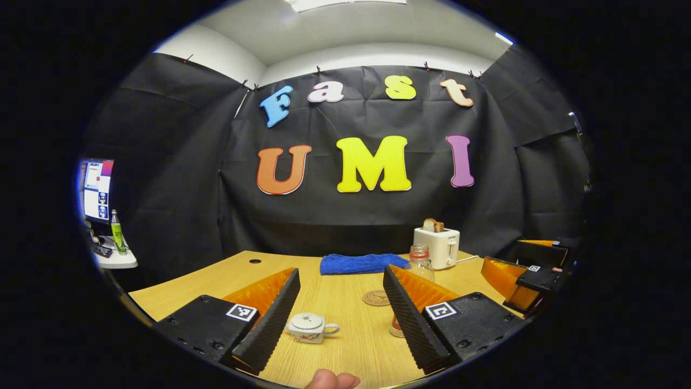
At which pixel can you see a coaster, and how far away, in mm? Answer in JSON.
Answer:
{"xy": [376, 297], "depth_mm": 359}

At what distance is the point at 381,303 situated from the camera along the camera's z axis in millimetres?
326

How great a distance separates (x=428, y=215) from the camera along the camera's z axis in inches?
26.45

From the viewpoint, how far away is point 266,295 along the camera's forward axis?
0.09 metres

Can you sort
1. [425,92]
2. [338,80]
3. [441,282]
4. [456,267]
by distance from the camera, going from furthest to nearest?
1. [338,80]
2. [425,92]
3. [456,267]
4. [441,282]

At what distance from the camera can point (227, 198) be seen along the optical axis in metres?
0.76

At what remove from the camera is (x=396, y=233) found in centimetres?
68.5

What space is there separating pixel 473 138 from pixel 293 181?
92.4 centimetres

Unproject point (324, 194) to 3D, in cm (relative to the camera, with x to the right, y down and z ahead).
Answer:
(-8.8, -1.2, 73.8)

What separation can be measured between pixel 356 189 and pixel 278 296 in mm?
655

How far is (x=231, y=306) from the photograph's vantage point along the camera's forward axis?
5.7cm

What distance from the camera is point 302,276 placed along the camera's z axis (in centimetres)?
48.9

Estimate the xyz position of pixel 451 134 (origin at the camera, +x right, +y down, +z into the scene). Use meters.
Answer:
(0.516, -0.339, 0.657)

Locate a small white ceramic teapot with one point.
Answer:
[309,328]

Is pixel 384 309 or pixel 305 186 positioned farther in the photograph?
pixel 305 186

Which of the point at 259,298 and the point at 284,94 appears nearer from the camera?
the point at 259,298

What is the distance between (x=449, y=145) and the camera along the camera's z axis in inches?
25.89

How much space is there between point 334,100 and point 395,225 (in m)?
0.80

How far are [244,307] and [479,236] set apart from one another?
893 mm
